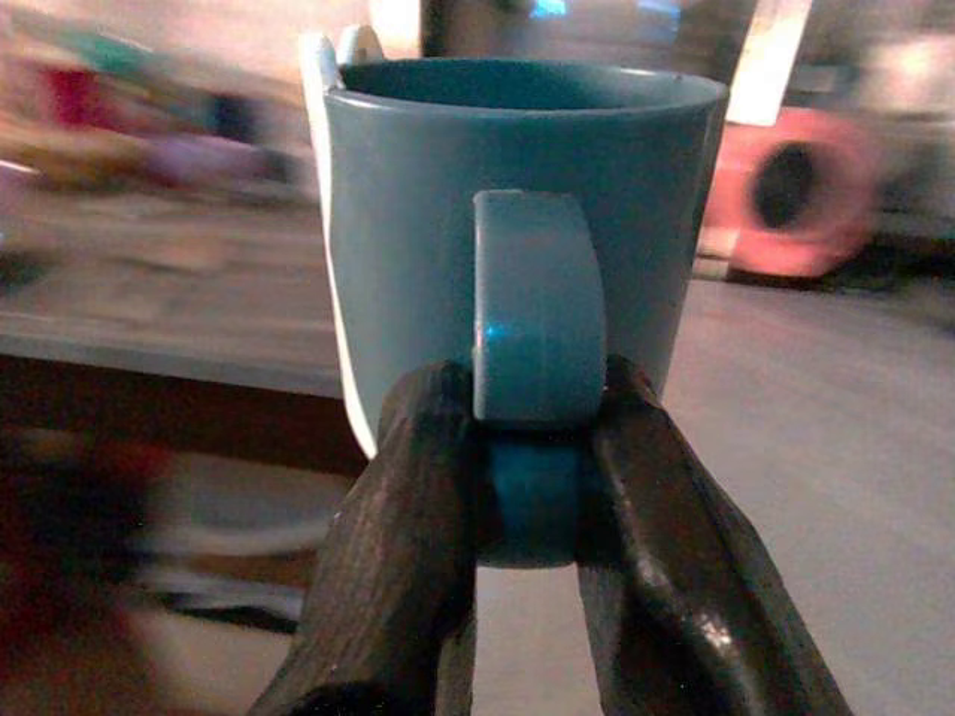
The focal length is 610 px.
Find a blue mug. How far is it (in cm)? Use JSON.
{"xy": [512, 202], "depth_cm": 8.6}
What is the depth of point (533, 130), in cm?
8.5
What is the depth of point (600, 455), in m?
0.070
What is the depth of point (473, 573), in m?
0.063
